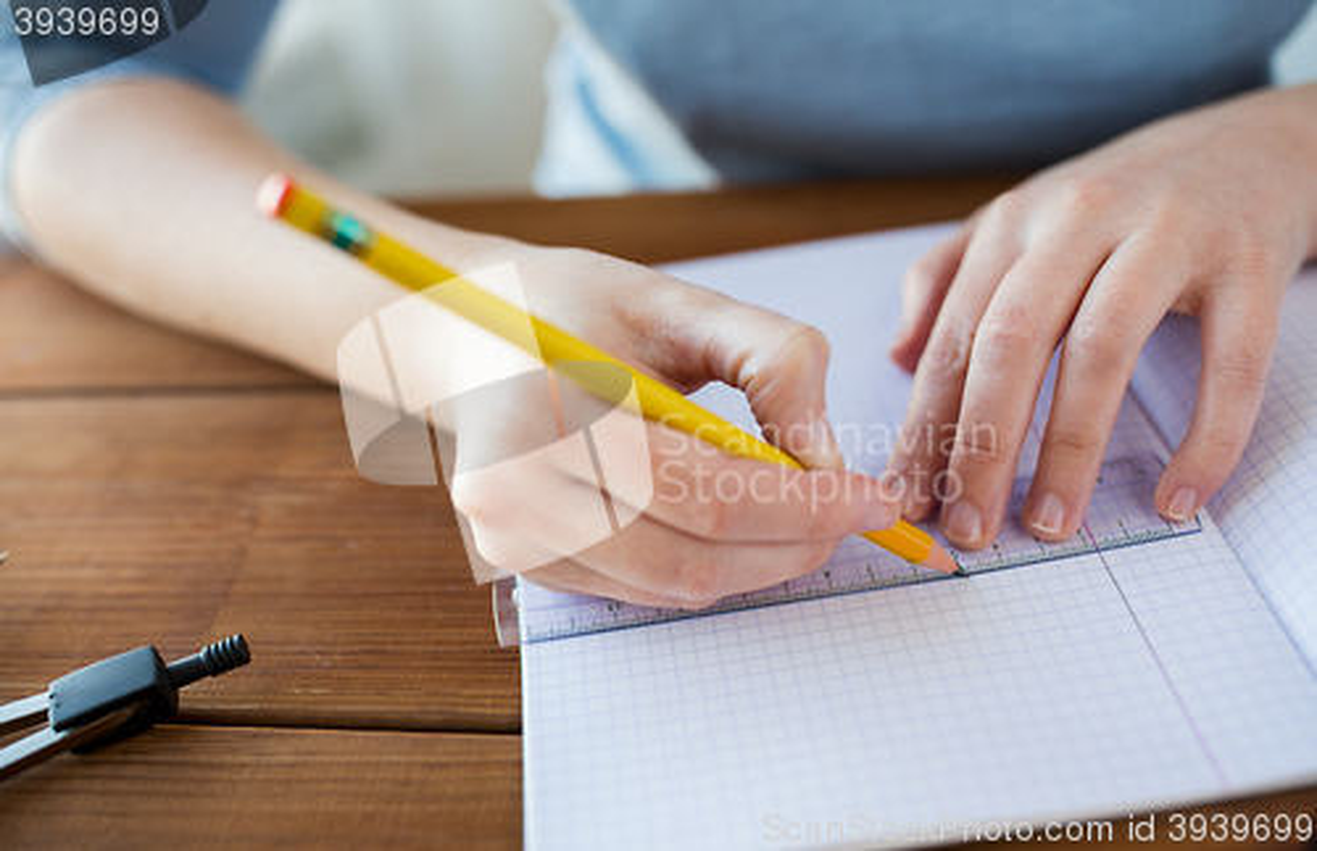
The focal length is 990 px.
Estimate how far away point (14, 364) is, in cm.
32.8
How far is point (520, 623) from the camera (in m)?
0.23
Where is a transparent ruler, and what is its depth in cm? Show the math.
Pixel: (875, 562)
Edge pixels: (501, 631), (1197, 520)
Apparent size = √((1197 - 501)² + (631 - 520)²) = 705 px
True size ≈ 16.5 cm
Depth = focal length × true size / apparent size = 990 × 16.5 / 705 = 23.2 cm
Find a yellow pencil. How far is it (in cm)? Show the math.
Pixel: (549, 343)
Edge pixels: (264, 185), (954, 565)
Apparent size = √((954 - 264)² + (565 - 185)²) = 788 px
True size ≈ 15.0 cm
Depth = focal length × true size / apparent size = 990 × 15.0 / 788 = 18.8 cm
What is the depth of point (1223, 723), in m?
0.20
